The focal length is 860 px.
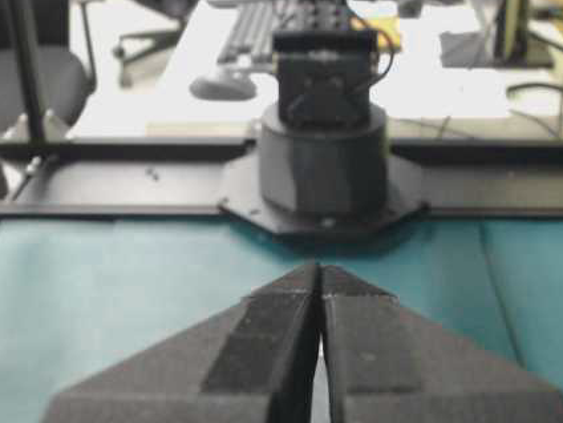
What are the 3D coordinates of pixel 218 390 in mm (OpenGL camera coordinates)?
(-7, -19, -92)

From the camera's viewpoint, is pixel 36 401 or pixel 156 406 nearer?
pixel 156 406

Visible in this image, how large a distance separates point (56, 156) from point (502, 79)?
2.119 feet

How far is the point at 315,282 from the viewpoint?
14.1 centimetres

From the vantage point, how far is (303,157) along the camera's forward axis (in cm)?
77.5

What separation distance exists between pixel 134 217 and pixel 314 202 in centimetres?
17.7

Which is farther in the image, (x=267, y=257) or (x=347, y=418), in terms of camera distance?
(x=267, y=257)

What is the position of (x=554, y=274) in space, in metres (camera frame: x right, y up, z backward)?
(0.235, -0.054, -0.729)

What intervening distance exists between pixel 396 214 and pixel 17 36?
44.7cm

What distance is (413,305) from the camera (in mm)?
694

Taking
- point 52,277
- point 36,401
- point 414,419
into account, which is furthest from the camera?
point 52,277

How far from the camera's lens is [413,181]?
86.0 centimetres

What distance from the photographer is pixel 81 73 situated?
6.852 feet

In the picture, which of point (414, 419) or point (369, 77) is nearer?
point (414, 419)

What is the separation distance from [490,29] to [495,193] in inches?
21.90

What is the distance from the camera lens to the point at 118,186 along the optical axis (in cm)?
91.3

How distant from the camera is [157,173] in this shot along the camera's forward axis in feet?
3.090

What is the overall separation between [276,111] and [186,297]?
202mm

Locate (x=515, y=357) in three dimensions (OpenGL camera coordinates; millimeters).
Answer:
(174, -108, -629)

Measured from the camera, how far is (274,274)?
743 millimetres

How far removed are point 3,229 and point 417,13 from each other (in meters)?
0.938

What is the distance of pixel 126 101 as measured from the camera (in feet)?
9.975

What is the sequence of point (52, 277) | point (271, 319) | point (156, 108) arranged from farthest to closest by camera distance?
point (156, 108) → point (52, 277) → point (271, 319)
